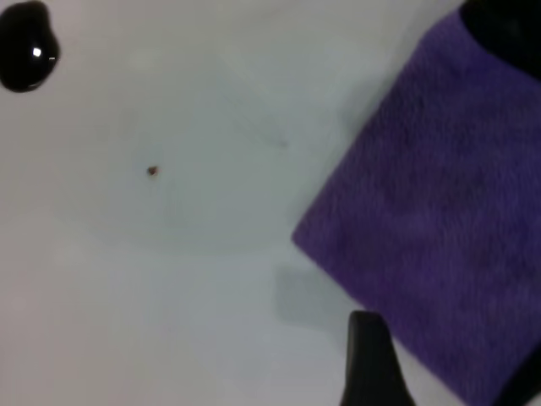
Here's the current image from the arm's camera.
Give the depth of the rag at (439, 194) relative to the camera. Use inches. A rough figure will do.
Approx. 8 inches.
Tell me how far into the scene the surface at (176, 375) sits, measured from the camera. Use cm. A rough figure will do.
Approx. 23 centimetres.
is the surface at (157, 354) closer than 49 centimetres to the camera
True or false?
True.
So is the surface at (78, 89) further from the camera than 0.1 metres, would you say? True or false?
True.
